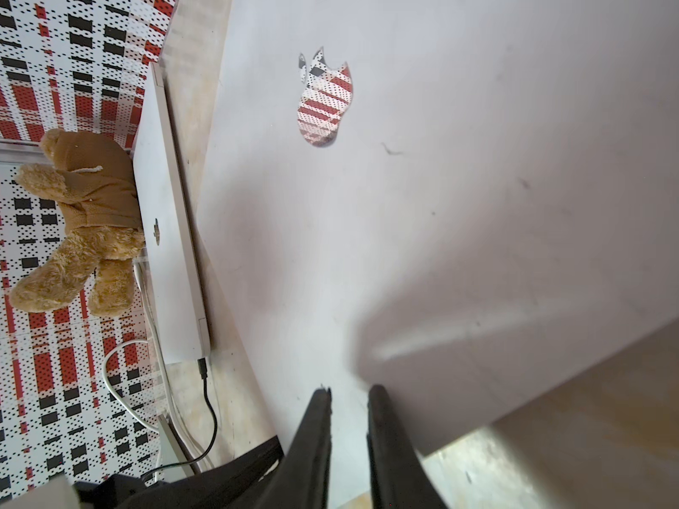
- Say the depth of the surface at (335, 296). Use m.
- Depth: 0.113 meters.
- For my depth test, please say which of the laptop lid at (465, 176) and the surface at (378, 149) is the farther object.
- The more distant is the surface at (378, 149).
- Work out which of the surface at (296, 358) and the surface at (504, 32) is closer to the camera.
- The surface at (504, 32), I think.
- Work out how far the surface at (537, 203) is from the camera's viewpoint. Use m.
- It's 0.060 meters away.
